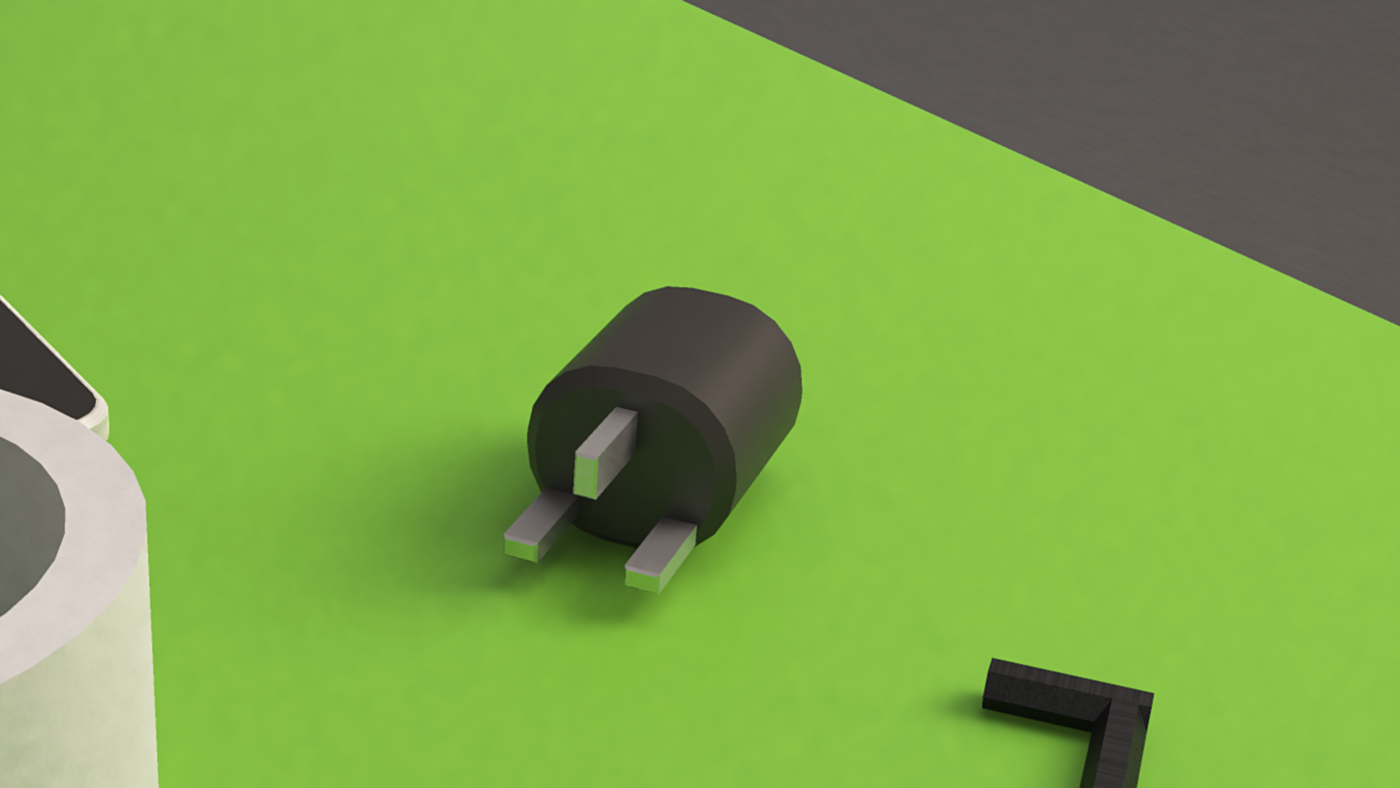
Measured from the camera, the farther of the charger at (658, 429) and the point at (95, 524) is the charger at (658, 429).
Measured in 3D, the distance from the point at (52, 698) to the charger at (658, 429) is 13.3 centimeters.
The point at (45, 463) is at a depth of 30.3 centimeters.
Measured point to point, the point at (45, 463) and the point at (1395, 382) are 29.5 centimeters apart.
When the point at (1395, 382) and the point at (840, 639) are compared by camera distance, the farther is the point at (1395, 382).
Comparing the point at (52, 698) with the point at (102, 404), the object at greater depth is the point at (102, 404).
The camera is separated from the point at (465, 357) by 45.0 centimeters.
